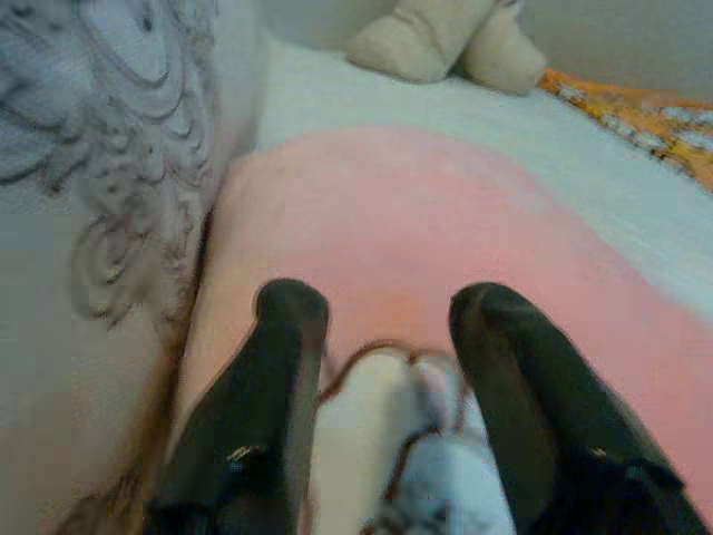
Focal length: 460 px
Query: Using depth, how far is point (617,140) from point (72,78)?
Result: Looks like 104.0 centimetres.
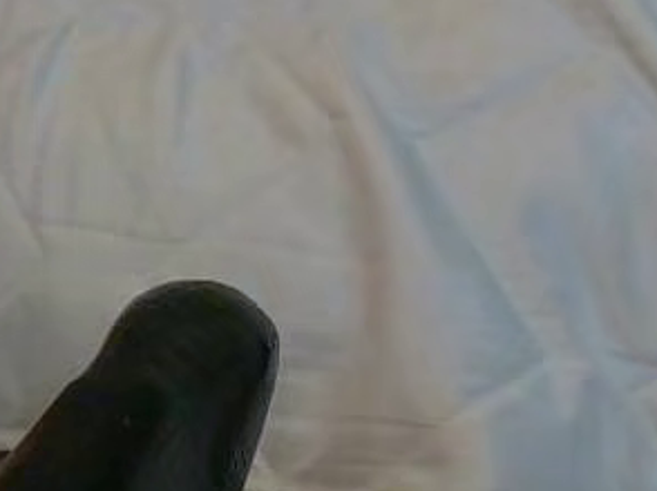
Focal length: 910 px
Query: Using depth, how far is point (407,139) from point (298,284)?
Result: Looks like 6.7 centimetres.
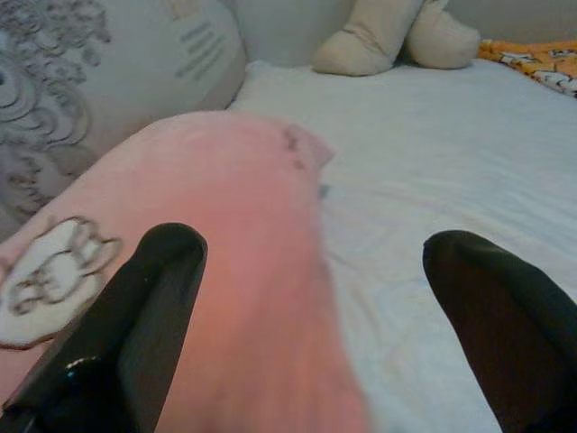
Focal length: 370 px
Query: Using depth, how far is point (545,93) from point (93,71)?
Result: Looks like 93.2 centimetres.
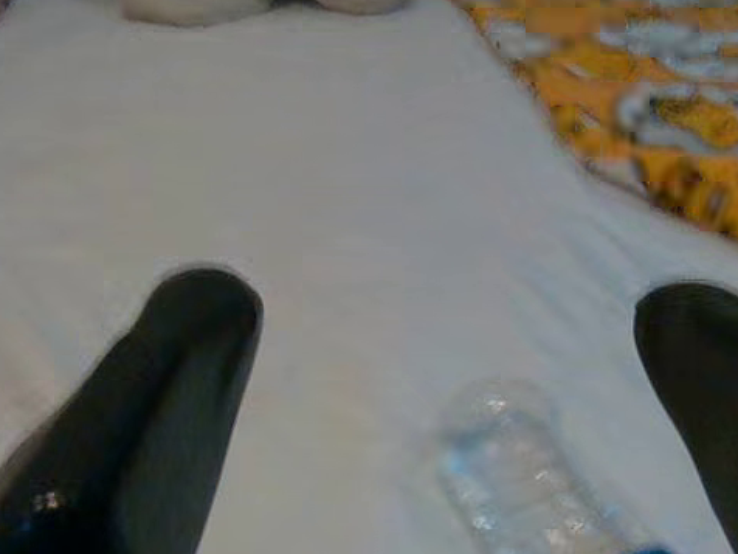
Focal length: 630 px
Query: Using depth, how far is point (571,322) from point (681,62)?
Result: Looks like 53.0 centimetres.
